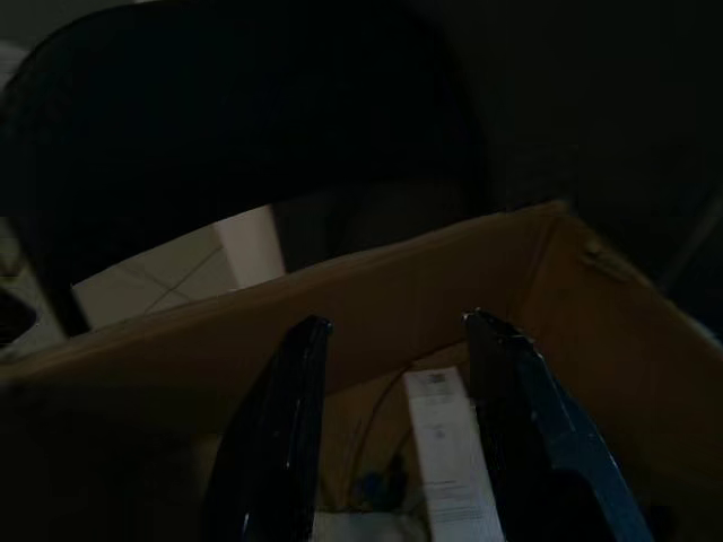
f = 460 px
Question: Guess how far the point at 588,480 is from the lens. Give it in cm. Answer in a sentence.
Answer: The distance from the camera to the point at 588,480 comes out to 6.4 cm.

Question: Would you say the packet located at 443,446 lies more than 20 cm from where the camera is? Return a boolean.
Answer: True

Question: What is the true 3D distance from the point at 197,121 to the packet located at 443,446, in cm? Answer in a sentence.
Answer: A string stretched from the point at 197,121 to the packet located at 443,446 would measure 33.0 cm.

